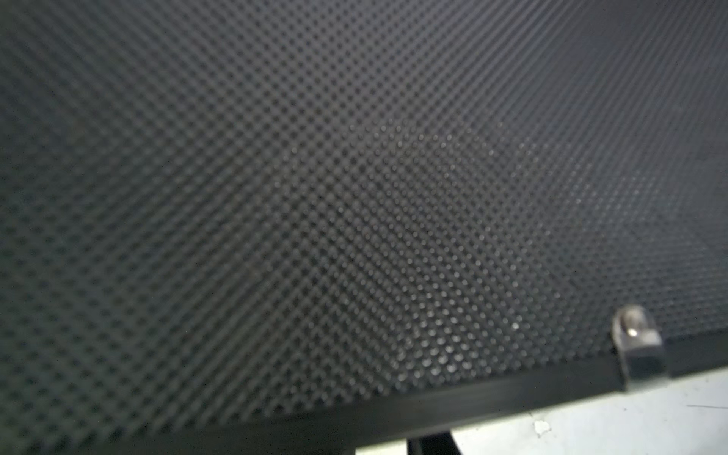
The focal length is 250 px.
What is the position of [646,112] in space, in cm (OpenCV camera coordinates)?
(7.2, -2.8, 6.6)

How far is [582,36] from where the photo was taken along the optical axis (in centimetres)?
6.6

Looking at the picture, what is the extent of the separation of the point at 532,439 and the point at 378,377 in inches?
4.78

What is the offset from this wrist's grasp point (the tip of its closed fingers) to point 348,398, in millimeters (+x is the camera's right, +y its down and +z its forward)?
(-4, -20, -46)

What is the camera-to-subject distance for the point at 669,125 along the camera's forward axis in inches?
2.62

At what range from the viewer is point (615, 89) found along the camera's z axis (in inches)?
2.59

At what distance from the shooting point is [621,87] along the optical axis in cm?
6.6

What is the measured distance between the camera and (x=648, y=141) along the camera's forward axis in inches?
2.57

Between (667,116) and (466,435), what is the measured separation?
129 mm

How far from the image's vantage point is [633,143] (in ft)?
0.212

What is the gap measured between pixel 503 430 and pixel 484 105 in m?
0.133

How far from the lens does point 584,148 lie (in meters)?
0.063

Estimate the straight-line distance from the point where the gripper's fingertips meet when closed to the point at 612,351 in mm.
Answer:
71

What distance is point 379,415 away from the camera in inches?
1.92

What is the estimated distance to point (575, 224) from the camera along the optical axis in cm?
6.1

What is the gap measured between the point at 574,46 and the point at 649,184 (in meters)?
0.038

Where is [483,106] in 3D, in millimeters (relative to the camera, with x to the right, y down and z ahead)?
(27, -27, 61)

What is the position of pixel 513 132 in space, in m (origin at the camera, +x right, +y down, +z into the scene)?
(0.034, -0.021, 0.061)

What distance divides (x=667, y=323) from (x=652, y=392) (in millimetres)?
126
